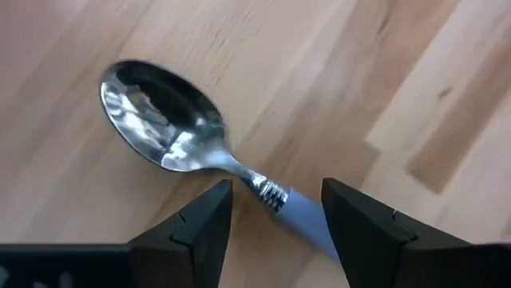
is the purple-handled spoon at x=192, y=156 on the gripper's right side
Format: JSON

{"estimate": false}

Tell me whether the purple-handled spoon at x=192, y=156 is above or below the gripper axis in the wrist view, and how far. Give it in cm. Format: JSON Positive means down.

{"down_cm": -1.6}

